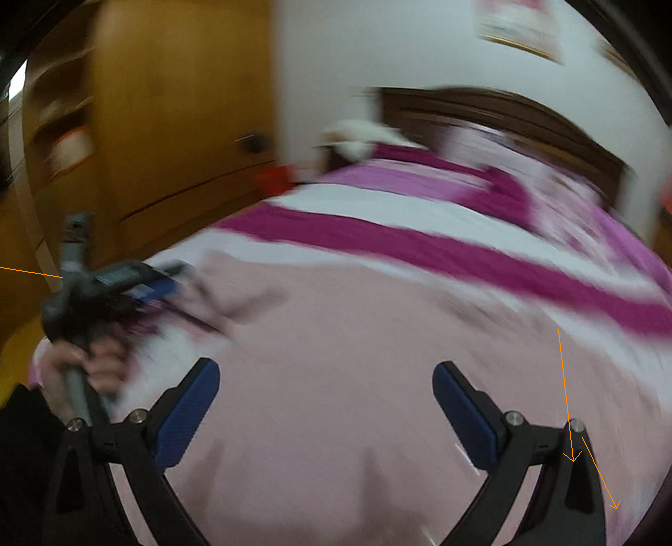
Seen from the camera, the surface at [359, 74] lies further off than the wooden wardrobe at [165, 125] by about 40.8 cm.
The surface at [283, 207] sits 65.9 cm from the camera.
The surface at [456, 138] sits 137.7 cm from the camera.
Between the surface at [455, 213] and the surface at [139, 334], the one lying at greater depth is the surface at [455, 213].
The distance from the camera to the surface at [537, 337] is 26.0 cm.
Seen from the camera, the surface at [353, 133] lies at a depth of 160.7 cm.
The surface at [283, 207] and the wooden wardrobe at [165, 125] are 129.0 cm apart.
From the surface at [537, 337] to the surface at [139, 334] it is 52.3 cm.
